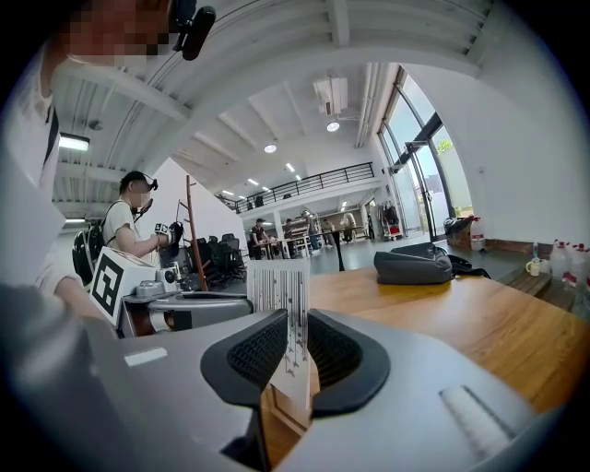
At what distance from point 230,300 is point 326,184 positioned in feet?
20.57

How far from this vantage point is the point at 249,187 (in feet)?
19.74

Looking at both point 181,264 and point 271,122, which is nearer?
point 181,264

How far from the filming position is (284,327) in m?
0.10

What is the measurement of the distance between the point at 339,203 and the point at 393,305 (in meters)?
6.09

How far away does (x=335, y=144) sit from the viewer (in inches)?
200.43

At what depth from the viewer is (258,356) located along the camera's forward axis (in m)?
0.07

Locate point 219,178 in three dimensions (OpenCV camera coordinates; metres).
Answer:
(-3.381, -2.704, 5.421)

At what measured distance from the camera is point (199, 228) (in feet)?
9.80

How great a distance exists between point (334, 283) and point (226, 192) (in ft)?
22.36

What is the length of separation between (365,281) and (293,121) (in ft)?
19.38

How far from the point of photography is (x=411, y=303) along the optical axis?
0.33 meters

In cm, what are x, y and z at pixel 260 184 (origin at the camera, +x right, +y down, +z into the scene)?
(-163.4, -248.8, 599.1)

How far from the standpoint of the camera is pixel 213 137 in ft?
12.87

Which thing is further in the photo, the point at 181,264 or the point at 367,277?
the point at 181,264

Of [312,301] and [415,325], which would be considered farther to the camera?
[312,301]

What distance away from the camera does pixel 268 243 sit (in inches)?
145.33

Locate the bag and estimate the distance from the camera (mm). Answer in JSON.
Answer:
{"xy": [415, 266], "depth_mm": 420}
